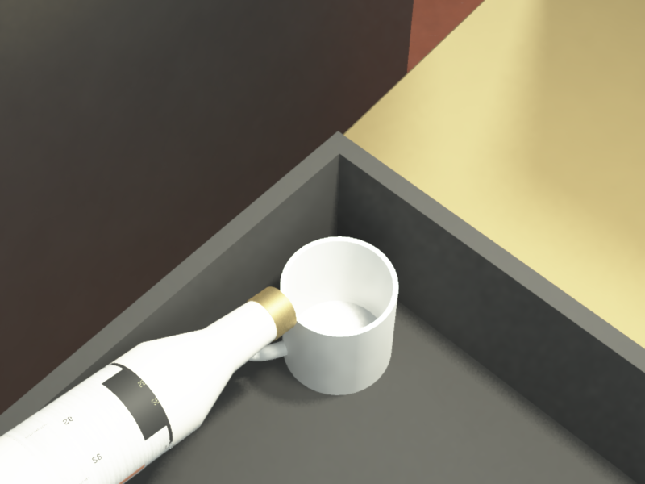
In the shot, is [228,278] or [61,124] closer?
[228,278]

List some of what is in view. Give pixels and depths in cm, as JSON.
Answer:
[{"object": "bottle", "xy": [140, 401], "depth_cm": 67.0}]

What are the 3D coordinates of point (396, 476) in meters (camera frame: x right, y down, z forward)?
(0.048, 0.152, 0.791)

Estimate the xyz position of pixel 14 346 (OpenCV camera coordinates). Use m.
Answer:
(-0.269, 0.091, 1.063)

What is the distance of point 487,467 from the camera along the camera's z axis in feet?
2.608

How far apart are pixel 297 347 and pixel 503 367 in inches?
5.56

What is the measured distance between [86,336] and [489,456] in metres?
0.493

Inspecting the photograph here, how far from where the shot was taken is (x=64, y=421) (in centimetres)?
65.2

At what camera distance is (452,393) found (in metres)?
0.826

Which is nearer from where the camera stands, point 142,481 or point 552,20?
point 142,481

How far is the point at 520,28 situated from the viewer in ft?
3.361

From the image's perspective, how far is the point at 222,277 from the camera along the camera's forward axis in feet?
2.519

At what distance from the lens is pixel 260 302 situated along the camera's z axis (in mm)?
748

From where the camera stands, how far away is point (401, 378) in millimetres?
832

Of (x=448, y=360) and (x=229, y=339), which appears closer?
(x=229, y=339)

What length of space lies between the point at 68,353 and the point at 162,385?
1.615 feet

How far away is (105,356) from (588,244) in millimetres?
380

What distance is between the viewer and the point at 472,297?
78.9 centimetres
